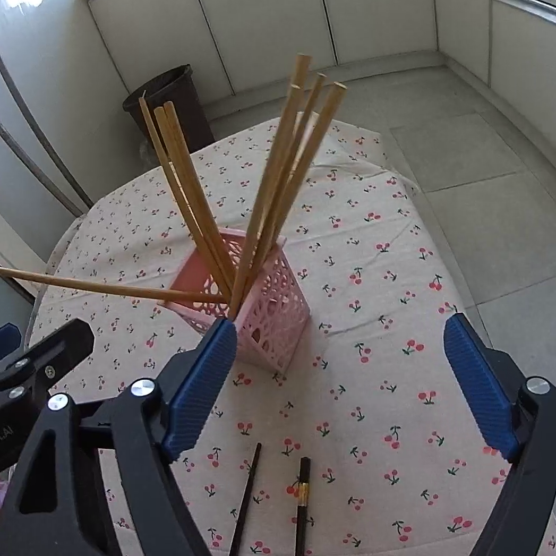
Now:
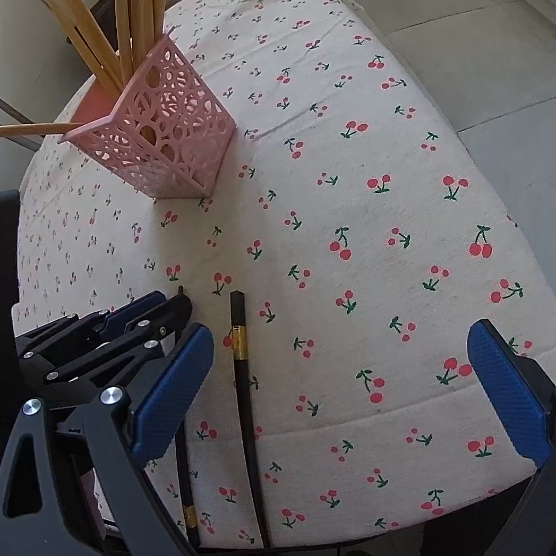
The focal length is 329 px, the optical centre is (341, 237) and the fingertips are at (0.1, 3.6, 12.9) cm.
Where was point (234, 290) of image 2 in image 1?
[303, 457]
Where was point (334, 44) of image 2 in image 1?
[401, 252]
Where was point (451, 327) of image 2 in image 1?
[462, 498]
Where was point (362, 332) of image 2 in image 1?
[400, 497]
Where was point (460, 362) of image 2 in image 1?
[465, 518]
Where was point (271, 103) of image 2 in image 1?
[344, 301]
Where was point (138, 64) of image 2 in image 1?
[255, 272]
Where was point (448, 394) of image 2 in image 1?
[455, 537]
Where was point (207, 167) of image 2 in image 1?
[287, 351]
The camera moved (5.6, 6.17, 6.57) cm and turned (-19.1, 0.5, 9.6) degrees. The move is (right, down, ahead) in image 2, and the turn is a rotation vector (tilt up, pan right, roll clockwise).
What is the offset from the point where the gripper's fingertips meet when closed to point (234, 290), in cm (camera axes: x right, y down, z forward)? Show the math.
Same point in image 1: (303, 457)
Lens distortion: significant, but it mostly cancels in the depth
Without the rotation = (303, 457) rotated by (19.1, -0.5, -9.6) degrees = (329, 326)
Shift in x = 329 − 234 = 95 px
Pixels from centre = 329 − 341 = -12 px
Depth = (focal length × move right − pixels from centre × move ahead) ÷ shift = (329 × 5.6 − (-12) × 6.57) ÷ 95 = (1842.4 − (-78.84)) ÷ 95 = 1921.24 ÷ 95 = 20.2 cm
Right of the camera ≈ -6.9 cm
Down from the camera ≈ 3.5 cm
Offset = (right, down, depth) − fingertips = (-6.9, 3.5, 20.2) − (0.1, 3.6, 12.9) = (-7.0, -0.1, 7.3) cm
Between the fingers? no
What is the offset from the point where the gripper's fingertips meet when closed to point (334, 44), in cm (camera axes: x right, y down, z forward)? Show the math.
Same point in image 1: (401, 252)
Lens distortion: too large to triangulate
Depth by eye ≈ 24.0 cm
Right of the camera ≈ -0.6 cm
Down from the camera ≈ -16.1 cm
Offset = (right, down, depth) − fingertips = (-0.6, -16.1, 24.0) − (0.1, 3.6, 12.9) = (-0.7, -19.7, 11.1) cm
Between the fingers? no
